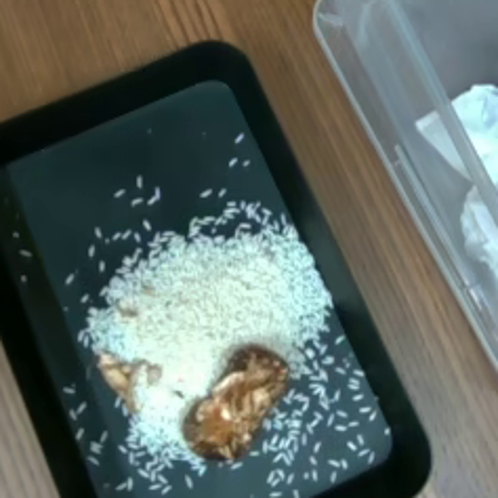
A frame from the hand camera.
Q: Rotating the image by a full turn, which half holds the black tray seen at (154, 127), right or left?
[a] left
[b] right
A: [a]
Q: Mirror this picture across its vertical midline: is the black tray seen at (154, 127) now right or left of centre?
[a] left
[b] right
A: [b]
